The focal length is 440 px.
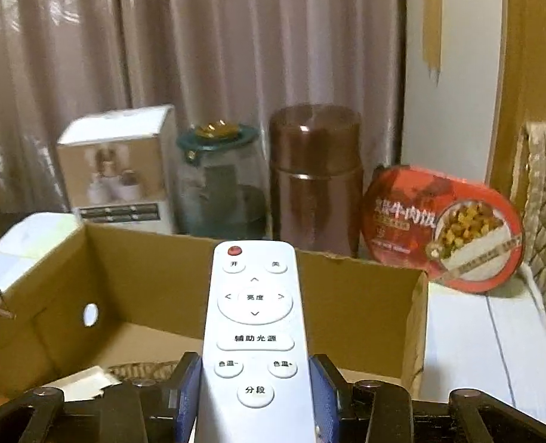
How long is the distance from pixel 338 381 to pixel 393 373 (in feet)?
1.039

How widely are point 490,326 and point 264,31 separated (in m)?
1.123

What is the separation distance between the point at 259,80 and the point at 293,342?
1316 mm

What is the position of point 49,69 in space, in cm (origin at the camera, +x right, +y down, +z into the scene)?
(-81.1, -57.5, 142.4)

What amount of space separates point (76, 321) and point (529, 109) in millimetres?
613

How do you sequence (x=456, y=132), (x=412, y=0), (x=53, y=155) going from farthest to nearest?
(x=53, y=155), (x=412, y=0), (x=456, y=132)

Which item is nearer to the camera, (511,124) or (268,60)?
(511,124)

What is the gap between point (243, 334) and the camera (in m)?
0.141

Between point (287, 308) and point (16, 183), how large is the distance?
6.177 feet

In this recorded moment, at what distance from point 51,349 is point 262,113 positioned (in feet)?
3.769

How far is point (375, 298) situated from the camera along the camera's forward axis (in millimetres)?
357

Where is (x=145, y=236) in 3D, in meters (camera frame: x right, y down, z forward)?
(-0.119, 0.013, 0.406)

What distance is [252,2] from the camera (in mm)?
1242

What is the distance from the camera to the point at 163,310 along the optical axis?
1.469 feet

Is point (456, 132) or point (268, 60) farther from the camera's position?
point (268, 60)

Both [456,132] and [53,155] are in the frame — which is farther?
[53,155]

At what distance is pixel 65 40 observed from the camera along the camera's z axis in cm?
135.1

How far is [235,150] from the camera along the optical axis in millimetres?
524

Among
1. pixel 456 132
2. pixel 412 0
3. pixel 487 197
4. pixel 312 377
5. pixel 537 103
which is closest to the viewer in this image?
pixel 312 377

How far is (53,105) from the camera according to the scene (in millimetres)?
1500

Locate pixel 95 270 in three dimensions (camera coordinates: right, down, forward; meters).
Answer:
(-0.189, 0.050, 0.445)

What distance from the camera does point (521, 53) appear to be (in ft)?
1.595

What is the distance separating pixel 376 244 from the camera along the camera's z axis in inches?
21.82
